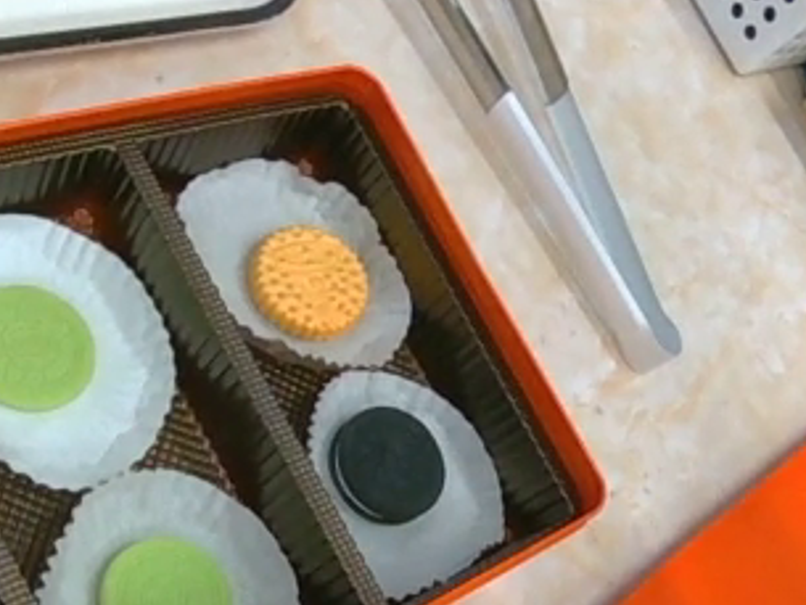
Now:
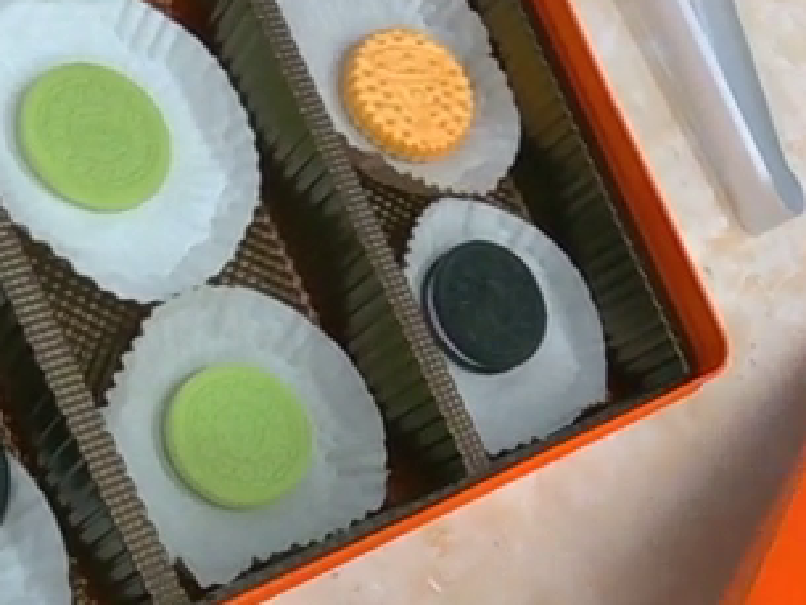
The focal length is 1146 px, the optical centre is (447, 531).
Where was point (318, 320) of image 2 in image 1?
[234, 492]
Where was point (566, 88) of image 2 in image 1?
[446, 266]
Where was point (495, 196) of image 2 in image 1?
[394, 365]
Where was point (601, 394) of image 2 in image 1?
[499, 535]
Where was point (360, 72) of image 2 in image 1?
[264, 268]
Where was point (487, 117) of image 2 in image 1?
[381, 296]
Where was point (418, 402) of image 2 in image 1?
[326, 559]
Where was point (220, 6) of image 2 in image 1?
[134, 225]
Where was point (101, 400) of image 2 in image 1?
[37, 583]
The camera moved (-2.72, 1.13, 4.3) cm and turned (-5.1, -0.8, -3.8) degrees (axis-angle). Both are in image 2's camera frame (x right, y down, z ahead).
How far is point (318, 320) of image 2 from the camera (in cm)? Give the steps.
Same point in image 1: (234, 492)
Lens distortion: small
Without the rotation = (234, 492) rotated by (5.1, 0.8, 3.8) degrees = (255, 376)
Parallax in x = 255 - 318 = -63 px
Pixels from centre = 255 - 447 = -192 px
Depth = (focal length * move right - pixels from centre * move ahead) / parallax = (1146 * (-2.72) - (-192) * 4.3) / (-63) = (-3117.12 - (-825.6)) / (-63) = -2291.52 / (-63) = 36.4 cm
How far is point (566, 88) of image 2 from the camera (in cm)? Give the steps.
Same point in image 1: (446, 266)
Lens distortion: small
Without the rotation = (446, 266) rotated by (5.1, 0.8, 3.8) degrees = (484, 157)
Parallax in x = 484 - 566 = -82 px
Pixels from centre = 484 - 447 = 37 px
Depth = (focal length * move right - pixels from centre * move ahead) / parallax = (1146 * (-2.72) - 37 * 4.3) / (-82) = (-3117.12 - 159.1) / (-82) = -3276.22 / (-82) = 40.0 cm
